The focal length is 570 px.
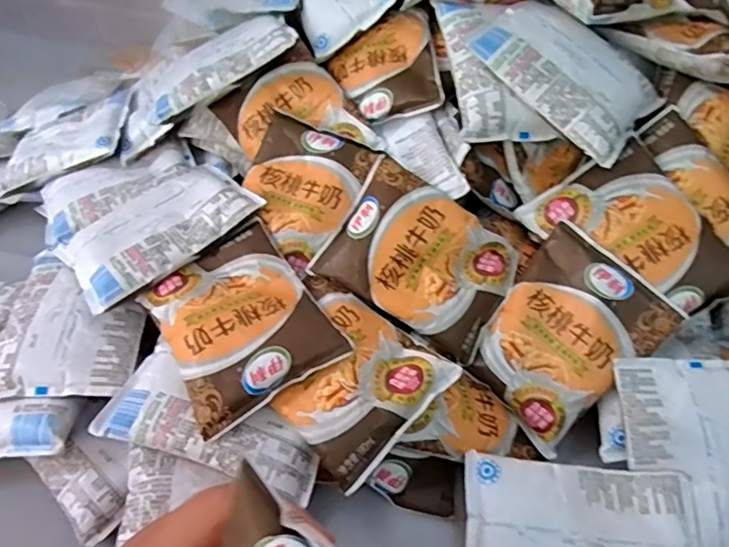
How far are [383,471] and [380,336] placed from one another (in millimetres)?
81

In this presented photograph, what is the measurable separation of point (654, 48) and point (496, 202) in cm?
16.0

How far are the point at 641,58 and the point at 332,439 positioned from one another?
1.200 ft

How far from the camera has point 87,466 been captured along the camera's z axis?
1.132 feet

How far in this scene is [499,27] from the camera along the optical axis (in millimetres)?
397

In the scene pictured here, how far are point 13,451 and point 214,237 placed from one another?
0.569ft

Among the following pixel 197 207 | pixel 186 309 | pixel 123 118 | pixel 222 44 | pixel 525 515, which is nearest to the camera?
pixel 525 515

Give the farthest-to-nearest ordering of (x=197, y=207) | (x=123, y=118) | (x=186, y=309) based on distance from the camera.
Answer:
1. (x=123, y=118)
2. (x=197, y=207)
3. (x=186, y=309)

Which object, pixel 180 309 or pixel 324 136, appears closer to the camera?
pixel 180 309

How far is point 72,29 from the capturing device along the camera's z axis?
854 millimetres

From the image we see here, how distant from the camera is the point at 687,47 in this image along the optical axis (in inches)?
15.55

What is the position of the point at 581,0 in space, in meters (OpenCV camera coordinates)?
(0.148, -0.186, 0.382)

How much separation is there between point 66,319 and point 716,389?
41.2 cm

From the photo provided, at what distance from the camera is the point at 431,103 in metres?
0.413

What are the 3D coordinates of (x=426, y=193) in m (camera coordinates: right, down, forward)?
(0.042, -0.054, 0.387)

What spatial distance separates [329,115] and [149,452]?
0.869 ft

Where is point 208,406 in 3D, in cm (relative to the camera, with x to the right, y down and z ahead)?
(-8.8, 7.5, 32.6)

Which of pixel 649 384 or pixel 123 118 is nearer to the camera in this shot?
pixel 649 384

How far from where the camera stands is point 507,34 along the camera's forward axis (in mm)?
392

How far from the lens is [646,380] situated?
35.4 centimetres

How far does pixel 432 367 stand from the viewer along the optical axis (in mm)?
346

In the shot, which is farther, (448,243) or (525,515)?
(448,243)

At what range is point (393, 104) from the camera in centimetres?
42.2
